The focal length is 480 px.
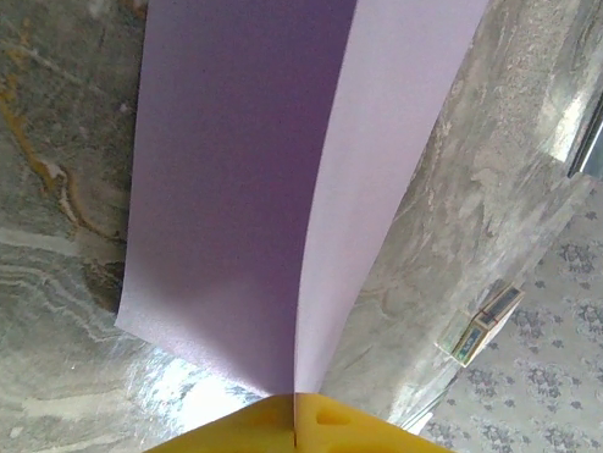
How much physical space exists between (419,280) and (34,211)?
203 millimetres

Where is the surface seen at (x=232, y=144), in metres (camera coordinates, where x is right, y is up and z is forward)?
(-0.010, 0.012, 0.070)

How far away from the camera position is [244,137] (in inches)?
2.74

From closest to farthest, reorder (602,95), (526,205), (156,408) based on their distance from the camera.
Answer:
(156,408) < (602,95) < (526,205)

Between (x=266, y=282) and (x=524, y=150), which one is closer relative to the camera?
(x=266, y=282)

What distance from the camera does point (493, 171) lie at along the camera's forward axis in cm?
23.0

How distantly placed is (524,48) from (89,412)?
0.174m

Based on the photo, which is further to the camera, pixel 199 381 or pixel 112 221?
pixel 199 381

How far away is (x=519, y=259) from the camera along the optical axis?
1.533 ft

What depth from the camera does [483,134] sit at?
0.622ft

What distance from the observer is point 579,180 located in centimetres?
46.4

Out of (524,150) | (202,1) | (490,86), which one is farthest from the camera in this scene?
(524,150)

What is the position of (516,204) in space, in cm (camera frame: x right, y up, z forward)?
(13.9, 1.4, 31.2)

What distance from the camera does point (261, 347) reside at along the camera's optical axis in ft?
0.285

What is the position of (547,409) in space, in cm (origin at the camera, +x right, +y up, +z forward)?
(34.1, -25.4, 66.2)

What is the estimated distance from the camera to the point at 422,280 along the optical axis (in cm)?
24.7

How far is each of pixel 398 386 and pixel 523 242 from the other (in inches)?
6.51

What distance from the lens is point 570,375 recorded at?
647mm

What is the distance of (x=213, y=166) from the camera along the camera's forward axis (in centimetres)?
7.2

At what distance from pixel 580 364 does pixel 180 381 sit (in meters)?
0.672

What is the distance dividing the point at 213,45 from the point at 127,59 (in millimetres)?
12

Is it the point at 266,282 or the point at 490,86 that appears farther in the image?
the point at 490,86
